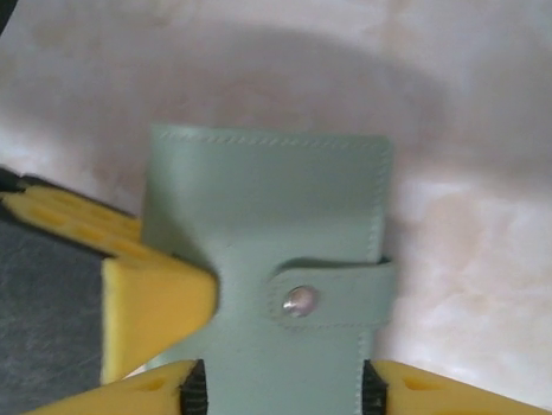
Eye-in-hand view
Estimate the true distance between the point at [268, 164] and the point at [541, 244]. Roughly is fine.
Answer: 0.09 m
Estimate depth: the point at [268, 164]. Roughly is fine.
Answer: 0.14 m
What is the distance between the point at [165, 325] and the point at [337, 246], measured point to point? Roughly is fine.
Answer: 0.06 m
The point at [139, 273] — depth? Roughly is fine.
Answer: 0.12 m
Please tell me the depth of the point at [541, 244] as seen from the camera. Roughly is fine.
Answer: 0.15 m
